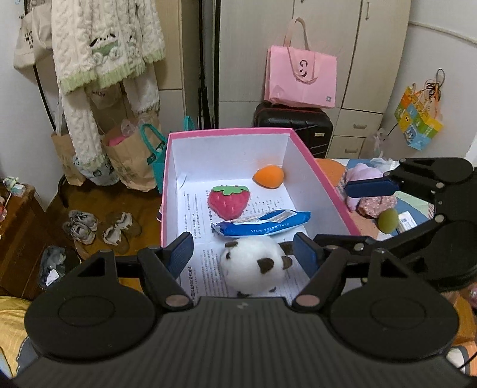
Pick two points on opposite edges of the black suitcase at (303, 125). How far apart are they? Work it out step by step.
Physical size ≈ 36.9 cm
Edge pixels: (259, 103), (330, 139)
Apparent size = √((330 − 259)² + (139 − 103)²) = 80 px
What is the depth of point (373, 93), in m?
1.03
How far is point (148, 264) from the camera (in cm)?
8.1
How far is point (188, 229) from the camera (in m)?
0.33
